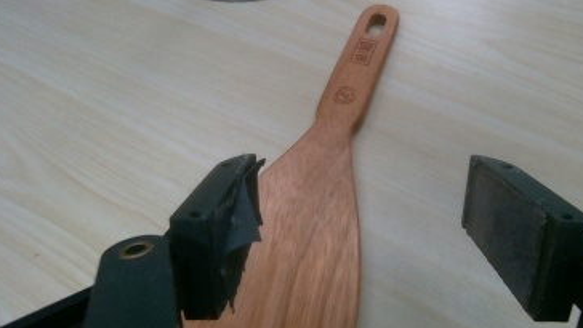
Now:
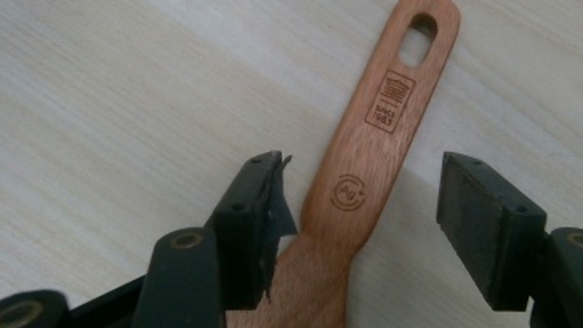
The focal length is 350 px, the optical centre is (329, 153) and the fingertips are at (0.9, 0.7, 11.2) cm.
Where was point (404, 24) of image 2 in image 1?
[366, 19]
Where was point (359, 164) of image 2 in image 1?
[349, 80]
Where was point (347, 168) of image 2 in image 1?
[342, 83]
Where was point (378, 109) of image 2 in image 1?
[357, 55]
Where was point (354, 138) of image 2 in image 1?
[344, 69]
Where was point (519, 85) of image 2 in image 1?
[445, 44]
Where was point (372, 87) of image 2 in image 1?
[352, 47]
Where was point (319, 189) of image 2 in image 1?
[326, 97]
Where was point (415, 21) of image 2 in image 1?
[373, 19]
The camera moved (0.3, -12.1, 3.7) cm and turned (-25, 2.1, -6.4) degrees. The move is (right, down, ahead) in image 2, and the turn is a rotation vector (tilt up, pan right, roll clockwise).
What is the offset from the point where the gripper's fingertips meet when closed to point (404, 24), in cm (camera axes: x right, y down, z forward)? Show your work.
Same point in image 1: (366, 19)
Lens distortion: small
Without the rotation = (366, 19) rotated by (25, -2.1, 6.4) degrees = (393, -200)
Disparity in y = -200 - 24 = -224 px
Pixels from centre = -200 - 153 = -353 px
Depth = (focal length * move down - pixels from centre * move ahead) / disparity = (350 * (-12.1) - (-353) * 3.7) / (-224) = (-4235 - (-1306.1)) / (-224) = -2928.9 / (-224) = 13.1 cm
Right of the camera = (x - centre x) * depth / focal length = (404 - 329) * 13.1 / 350 = 2.8 cm
Down from the camera = (y - centre y) * depth / focal length = (24 - 153) * 13.1 / 350 = -4.8 cm
Offset = (right, down, depth) - fingertips = (2.8, -4.8, 13.1) - (0.9, 0.7, 11.2) = (1.9, -5.5, 1.9) cm
Between the fingers? no
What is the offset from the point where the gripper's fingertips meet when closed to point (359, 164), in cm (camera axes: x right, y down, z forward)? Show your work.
Same point in image 1: (349, 80)
Lens distortion: small
Without the rotation = (349, 80) rotated by (25, -2.1, 6.4) degrees = (359, -105)
Disparity in y = -105 - 164 = -269 px
Pixels from centre = -105 - 153 = -258 px
Depth = (focal length * move down - pixels from centre * move ahead) / disparity = (350 * (-12.1) - (-258) * 3.7) / (-269) = (-4235 - (-954.6)) / (-269) = -3280.4 / (-269) = 12.2 cm
Right of the camera = (x - centre x) * depth / focal length = (359 - 329) * 12.2 / 350 = 1.0 cm
Down from the camera = (y - centre y) * depth / focal length = (164 - 153) * 12.2 / 350 = 0.4 cm
Offset = (right, down, depth) - fingertips = (1.0, 0.4, 12.2) - (0.9, 0.7, 11.2) = (0.1, -0.3, 1.0) cm
Between the fingers? maybe
